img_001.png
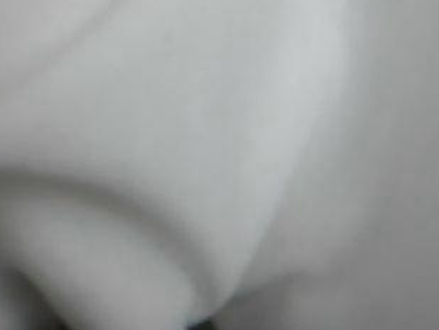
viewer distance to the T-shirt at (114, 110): 9 cm
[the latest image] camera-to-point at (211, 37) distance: 10 cm
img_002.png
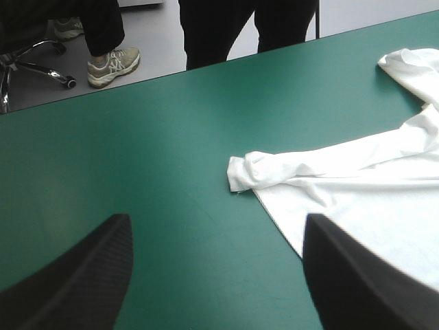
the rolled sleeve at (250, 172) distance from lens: 51 cm
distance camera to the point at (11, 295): 7 cm
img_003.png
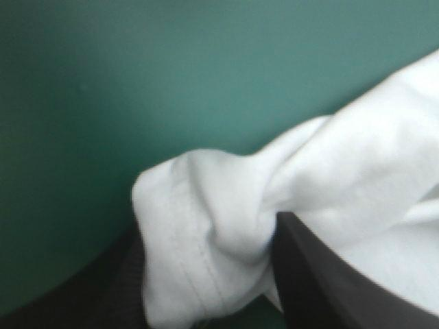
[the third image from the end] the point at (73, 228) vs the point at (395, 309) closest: the point at (73, 228)
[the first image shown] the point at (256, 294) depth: 11 cm
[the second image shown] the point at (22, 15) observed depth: 129 cm
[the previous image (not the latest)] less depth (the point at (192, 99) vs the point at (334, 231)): the point at (334, 231)
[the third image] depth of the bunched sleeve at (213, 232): 11 cm
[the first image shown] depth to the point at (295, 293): 11 cm
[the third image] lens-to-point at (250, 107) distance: 12 cm
